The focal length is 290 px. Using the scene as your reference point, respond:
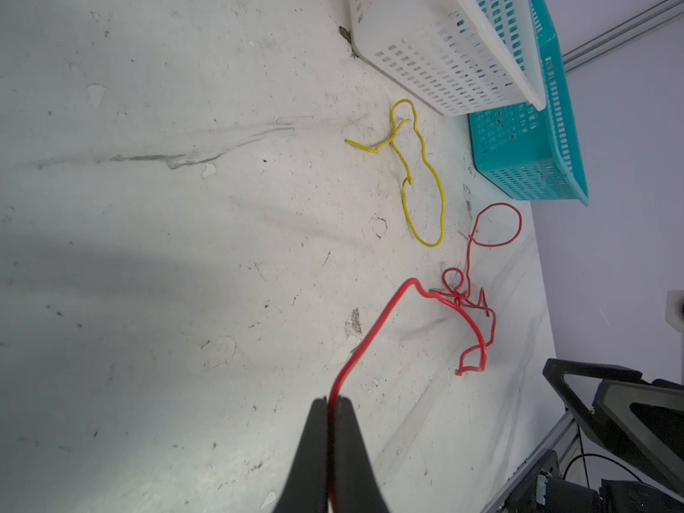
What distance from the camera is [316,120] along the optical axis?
227 mm

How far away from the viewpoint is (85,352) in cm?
11.4

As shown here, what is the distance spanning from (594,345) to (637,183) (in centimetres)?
32.1

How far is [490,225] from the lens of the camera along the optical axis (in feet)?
1.512

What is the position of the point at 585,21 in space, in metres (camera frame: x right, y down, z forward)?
(0.502, -0.453, 0.606)

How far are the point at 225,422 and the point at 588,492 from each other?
480mm

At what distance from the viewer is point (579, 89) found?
26.81 inches

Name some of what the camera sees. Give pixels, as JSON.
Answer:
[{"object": "yellow cable", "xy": [422, 196]}, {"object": "red cable", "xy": [373, 330]}]

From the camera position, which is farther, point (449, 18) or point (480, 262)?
point (480, 262)

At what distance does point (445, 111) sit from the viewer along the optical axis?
1.215 feet

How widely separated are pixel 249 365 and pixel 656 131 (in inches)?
33.28

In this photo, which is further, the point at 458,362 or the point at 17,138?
the point at 458,362

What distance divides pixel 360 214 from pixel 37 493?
0.222 metres

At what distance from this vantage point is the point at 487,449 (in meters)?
0.339

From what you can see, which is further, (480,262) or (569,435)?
(569,435)

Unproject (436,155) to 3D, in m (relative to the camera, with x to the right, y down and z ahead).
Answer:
(0.118, -0.119, 0.366)

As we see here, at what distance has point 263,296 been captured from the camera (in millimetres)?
173

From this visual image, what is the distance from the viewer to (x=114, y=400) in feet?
0.388
